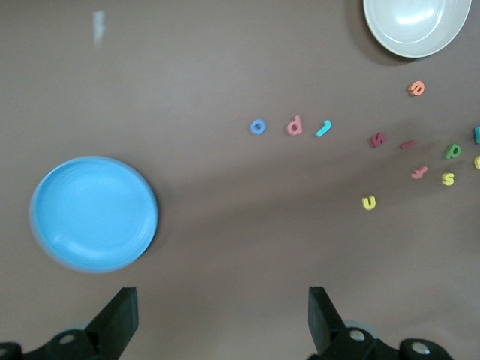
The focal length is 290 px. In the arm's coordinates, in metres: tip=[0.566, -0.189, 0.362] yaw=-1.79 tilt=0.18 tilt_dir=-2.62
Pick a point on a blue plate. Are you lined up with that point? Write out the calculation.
Blue plate: pixel (94, 211)
Going straight down, the gripper lands at: (211, 173)
Offset right in the picture ≈ -0.204 m
Offset up in the picture ≈ -0.055 m
Picture right, in the arm's axes = (cos(yaw), sin(yaw)) = (cos(-1.79), sin(-1.79)) = (-0.217, -0.976)
Picture up, in the arm's axes = (-sin(yaw), cos(yaw)) = (0.976, -0.217)
Move = offset right × picture right + offset up × picture up = -0.204 × (-0.217, -0.976) + (-0.055) × (0.976, -0.217) = (-0.009, 0.211) m
Goal = tip + move = (0.566, -0.189) + (-0.009, 0.211) = (0.557, 0.022) m
Distance to move = √((-0.009)² + 0.211²) = 0.211 m
Lined up (within 0.02 m)? 0.211 ≥ 0.02, so no
